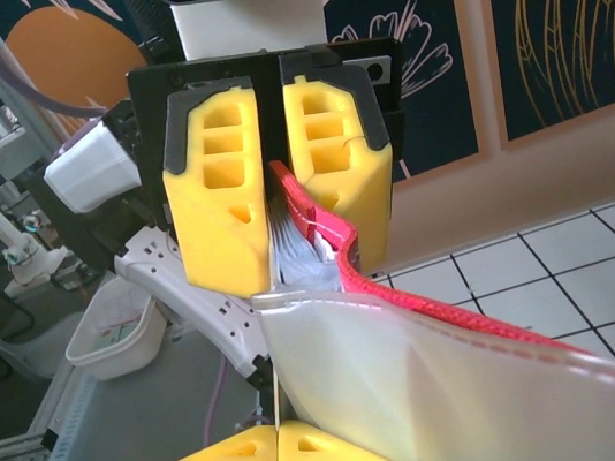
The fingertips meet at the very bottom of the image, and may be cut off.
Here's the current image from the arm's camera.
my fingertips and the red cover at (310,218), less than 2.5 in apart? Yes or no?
yes
